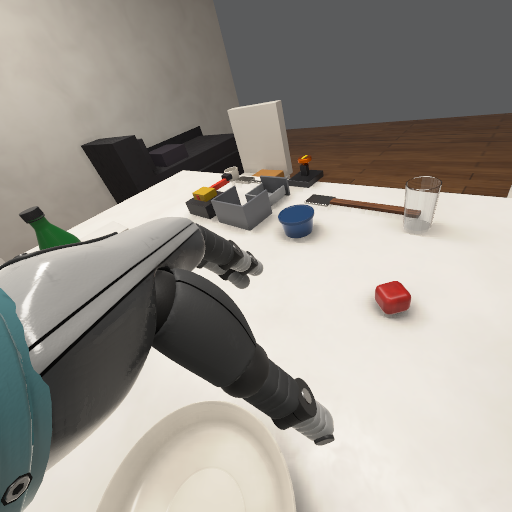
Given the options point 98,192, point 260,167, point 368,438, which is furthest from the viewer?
point 98,192

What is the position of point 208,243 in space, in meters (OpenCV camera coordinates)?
(-0.027, -0.007, 0.145)

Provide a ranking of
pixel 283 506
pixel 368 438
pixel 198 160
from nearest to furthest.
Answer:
pixel 283 506 → pixel 368 438 → pixel 198 160

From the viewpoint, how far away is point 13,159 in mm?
2478

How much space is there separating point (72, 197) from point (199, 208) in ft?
8.96

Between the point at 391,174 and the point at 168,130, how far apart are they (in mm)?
2874

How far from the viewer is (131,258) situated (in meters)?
0.08

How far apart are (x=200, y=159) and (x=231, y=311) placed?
3085 mm

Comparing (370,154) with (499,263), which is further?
(370,154)

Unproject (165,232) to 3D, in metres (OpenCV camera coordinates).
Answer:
(-0.037, -0.010, 0.103)

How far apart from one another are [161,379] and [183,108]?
12.847 feet

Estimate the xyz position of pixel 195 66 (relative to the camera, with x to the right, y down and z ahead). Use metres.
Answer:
(-0.838, -2.626, 3.507)

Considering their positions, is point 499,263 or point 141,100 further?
point 141,100

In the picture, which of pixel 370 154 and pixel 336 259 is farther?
pixel 370 154

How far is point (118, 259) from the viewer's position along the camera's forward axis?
2.83 inches

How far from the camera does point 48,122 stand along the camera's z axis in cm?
258.8

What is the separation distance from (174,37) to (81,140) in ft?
5.88

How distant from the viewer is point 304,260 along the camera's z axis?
0.65m

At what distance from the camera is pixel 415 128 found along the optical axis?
345.3 centimetres

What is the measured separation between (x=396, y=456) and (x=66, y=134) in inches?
142.15

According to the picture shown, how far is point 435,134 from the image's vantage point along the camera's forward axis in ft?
10.23

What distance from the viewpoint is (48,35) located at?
2.43 m

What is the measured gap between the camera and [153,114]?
3.28 m
